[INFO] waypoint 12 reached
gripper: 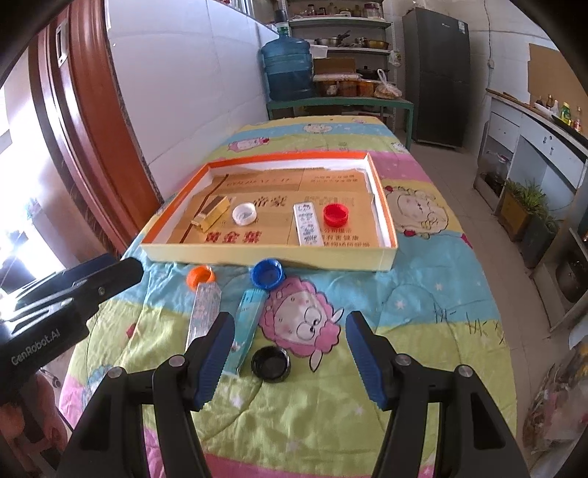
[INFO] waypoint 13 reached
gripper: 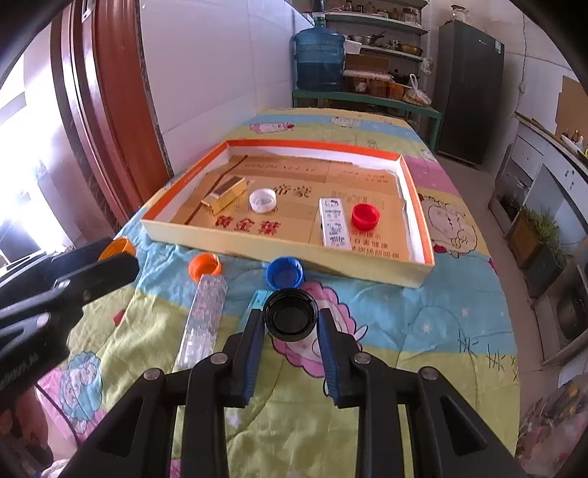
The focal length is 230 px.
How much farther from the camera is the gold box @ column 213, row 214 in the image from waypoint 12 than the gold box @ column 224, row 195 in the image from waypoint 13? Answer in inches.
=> 1.5 inches
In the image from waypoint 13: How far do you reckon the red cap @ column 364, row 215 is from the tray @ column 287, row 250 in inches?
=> 4.2 inches
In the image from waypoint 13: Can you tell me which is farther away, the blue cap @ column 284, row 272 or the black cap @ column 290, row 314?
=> The blue cap
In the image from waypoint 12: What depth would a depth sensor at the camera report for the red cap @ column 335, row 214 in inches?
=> 10.7 inches
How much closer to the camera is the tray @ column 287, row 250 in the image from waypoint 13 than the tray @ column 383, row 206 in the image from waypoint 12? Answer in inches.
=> 2.3 inches
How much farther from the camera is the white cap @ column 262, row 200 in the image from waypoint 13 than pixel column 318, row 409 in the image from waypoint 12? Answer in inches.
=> 4.9 inches
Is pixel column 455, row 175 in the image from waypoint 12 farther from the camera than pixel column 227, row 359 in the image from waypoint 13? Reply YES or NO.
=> YES
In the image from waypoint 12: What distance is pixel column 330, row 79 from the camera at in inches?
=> 36.9 inches
